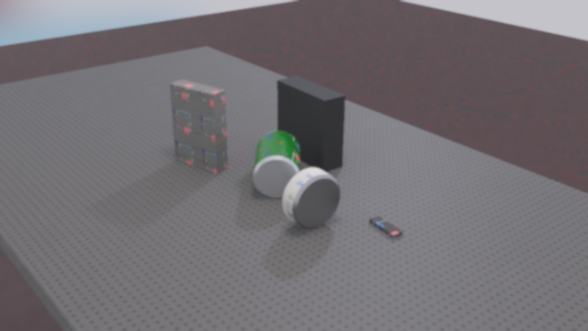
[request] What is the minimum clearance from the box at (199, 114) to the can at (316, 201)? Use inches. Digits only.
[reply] 8
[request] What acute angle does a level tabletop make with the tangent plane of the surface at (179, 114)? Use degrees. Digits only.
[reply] 90
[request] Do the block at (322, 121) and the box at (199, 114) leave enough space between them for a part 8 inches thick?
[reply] no
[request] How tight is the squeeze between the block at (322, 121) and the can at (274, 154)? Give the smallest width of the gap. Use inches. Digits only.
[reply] 1
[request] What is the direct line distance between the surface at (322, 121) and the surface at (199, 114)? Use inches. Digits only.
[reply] 8
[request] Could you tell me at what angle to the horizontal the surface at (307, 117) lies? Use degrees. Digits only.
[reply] 90
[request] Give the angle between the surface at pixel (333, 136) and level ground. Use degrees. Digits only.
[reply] 90
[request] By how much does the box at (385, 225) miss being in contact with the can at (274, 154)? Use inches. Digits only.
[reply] 5
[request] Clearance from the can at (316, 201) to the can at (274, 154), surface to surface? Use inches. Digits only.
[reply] 2
